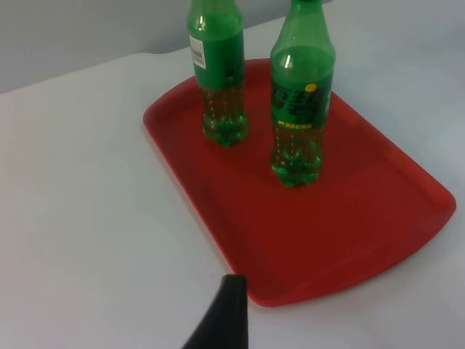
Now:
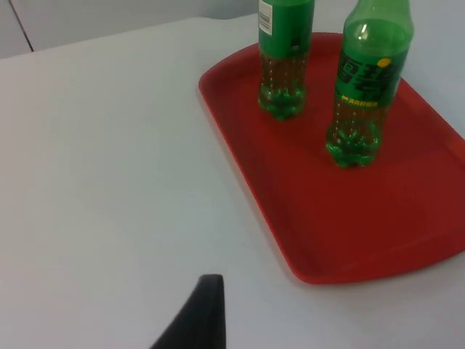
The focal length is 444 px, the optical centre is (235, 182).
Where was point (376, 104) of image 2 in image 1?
[310, 126]
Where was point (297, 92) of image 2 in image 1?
[240, 119]
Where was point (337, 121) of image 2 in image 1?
[278, 144]
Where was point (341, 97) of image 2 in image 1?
[278, 122]
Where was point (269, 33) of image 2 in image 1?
[204, 67]
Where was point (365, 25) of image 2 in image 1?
[289, 54]
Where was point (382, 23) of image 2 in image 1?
[304, 51]
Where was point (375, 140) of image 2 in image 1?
[318, 158]
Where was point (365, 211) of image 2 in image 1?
[315, 227]
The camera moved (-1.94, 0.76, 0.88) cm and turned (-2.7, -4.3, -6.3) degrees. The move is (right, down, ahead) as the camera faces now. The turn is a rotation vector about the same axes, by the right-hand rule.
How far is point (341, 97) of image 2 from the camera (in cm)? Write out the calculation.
In image 1: (278, 122)
Lens distortion: small
Corrected for the turn = (278, 122) rotated by (2.7, 4.3, 6.3) degrees = (320, 107)
Parallax in x = 320 − 341 = -21 px
Pixels from centre = 320 − 235 = 85 px
Depth = (focal length × move right − pixels from centre × move ahead) / parallax = (444 × (-1.94) − 85 × 0.88) / (-21) = (-861.36 − 74.8) / (-21) = -936.16 / (-21) = 44.6 cm
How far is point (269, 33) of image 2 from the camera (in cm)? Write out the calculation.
In image 1: (204, 67)
Lens distortion: small
Corrected for the turn = (204, 67) rotated by (2.7, 4.3, 6.3) degrees = (251, 44)
Parallax in x = 251 − 269 = -18 px
Pixels from centre = 251 − 235 = 16 px
Depth = (focal length × move right − pixels from centre × move ahead) / parallax = (444 × (-1.94) − 16 × 0.88) / (-18) = (-861.36 − 14.08) / (-18) = -875.44 / (-18) = 48.6 cm
